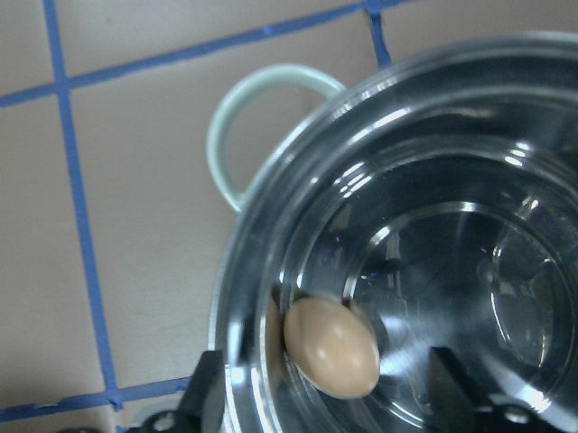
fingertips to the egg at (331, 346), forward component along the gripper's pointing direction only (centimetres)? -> Roughly 5.6 cm ahead of the tips.
